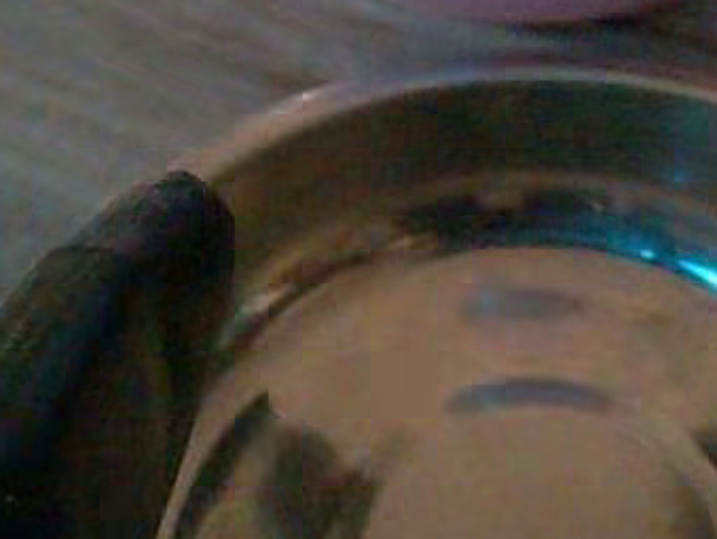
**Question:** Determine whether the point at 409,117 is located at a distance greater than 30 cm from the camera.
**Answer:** No.

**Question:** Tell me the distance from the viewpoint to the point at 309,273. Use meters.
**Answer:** It's 0.134 m away.

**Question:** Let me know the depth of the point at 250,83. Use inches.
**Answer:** The camera is 6.6 in from the point at 250,83.

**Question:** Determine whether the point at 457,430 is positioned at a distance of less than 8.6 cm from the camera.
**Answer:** No.

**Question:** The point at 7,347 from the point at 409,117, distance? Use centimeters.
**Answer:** ~7.8 cm

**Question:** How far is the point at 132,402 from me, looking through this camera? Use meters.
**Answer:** Close to 0.074 m.

